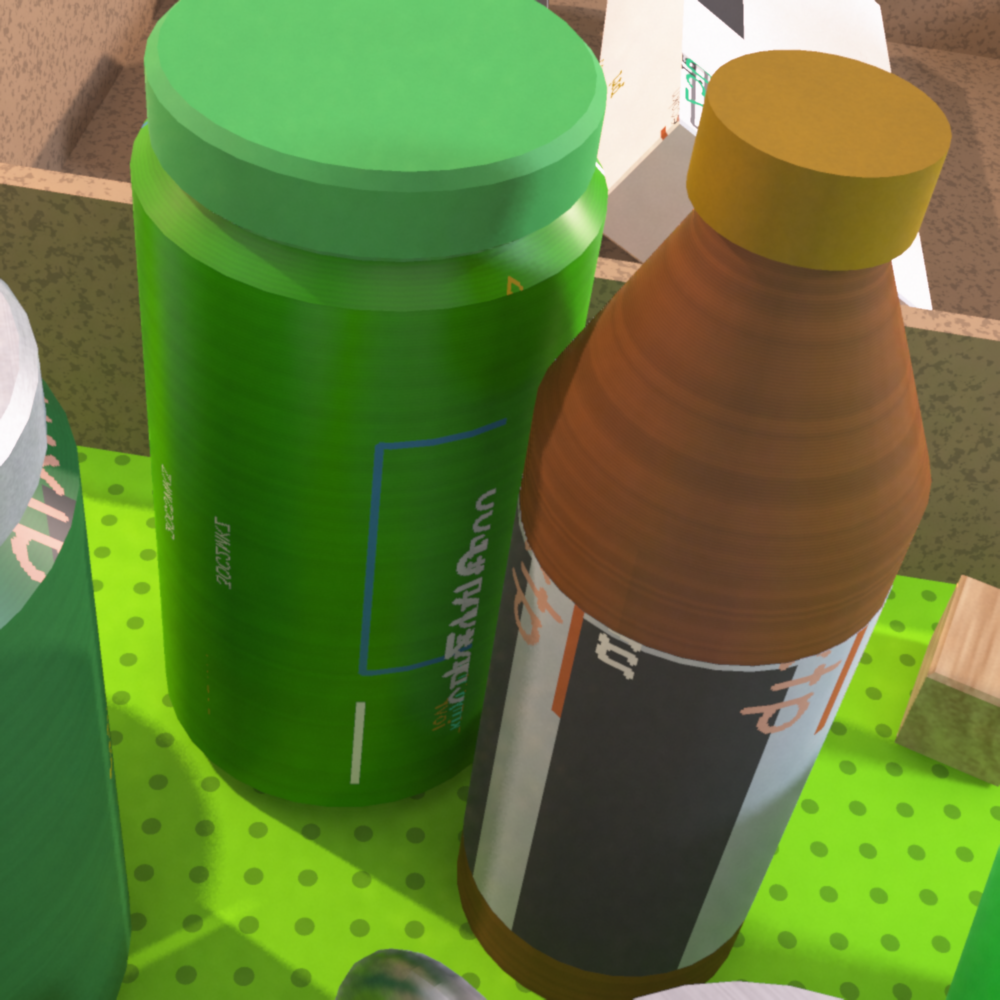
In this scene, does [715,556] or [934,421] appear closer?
[715,556]

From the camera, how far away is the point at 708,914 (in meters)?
0.260

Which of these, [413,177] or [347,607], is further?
[347,607]

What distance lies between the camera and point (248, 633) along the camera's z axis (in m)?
0.267

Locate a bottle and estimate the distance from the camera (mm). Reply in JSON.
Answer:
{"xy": [704, 539], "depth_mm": 194}

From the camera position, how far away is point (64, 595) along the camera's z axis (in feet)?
0.630

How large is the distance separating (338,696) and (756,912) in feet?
0.320

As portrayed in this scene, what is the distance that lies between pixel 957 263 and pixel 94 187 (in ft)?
0.914

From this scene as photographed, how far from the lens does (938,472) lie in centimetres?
34.9

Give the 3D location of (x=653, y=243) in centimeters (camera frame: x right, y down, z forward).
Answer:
(4.0, -6.7, 38.5)

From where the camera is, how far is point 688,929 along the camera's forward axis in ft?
0.856

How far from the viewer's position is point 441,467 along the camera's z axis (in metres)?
0.237

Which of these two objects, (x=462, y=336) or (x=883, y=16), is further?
(x=883, y=16)

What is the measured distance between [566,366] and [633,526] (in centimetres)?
2.8

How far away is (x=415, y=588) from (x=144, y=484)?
0.438 feet

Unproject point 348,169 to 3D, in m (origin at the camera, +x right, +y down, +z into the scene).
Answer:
(-0.021, -0.045, 0.201)

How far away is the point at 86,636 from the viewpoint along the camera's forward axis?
0.206m

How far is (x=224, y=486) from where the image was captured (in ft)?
0.802
